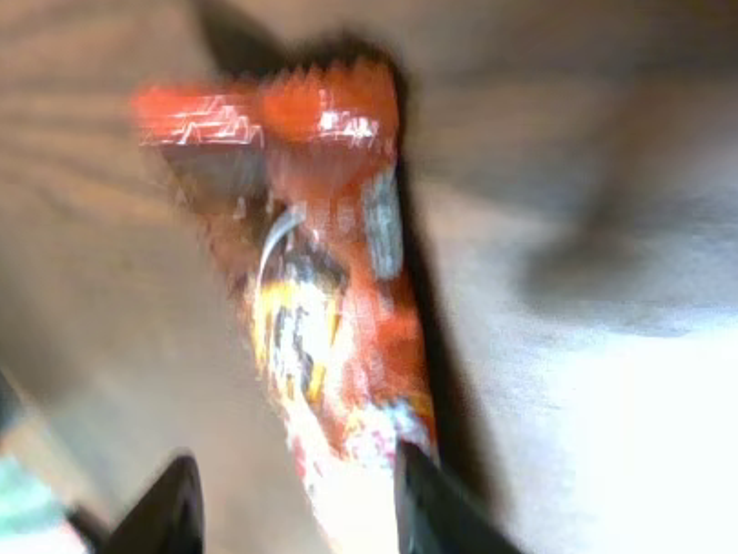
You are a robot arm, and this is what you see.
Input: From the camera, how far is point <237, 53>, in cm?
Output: 10.9 centimetres, roughly.
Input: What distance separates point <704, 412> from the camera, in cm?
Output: Estimated at 9.3 centimetres.
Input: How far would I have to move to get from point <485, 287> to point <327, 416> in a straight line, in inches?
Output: About 1.5 inches.
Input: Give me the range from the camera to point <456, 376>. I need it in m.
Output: 0.121 metres.
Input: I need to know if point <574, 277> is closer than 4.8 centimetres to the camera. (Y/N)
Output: N
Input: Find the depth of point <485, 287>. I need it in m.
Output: That's 0.105 metres.
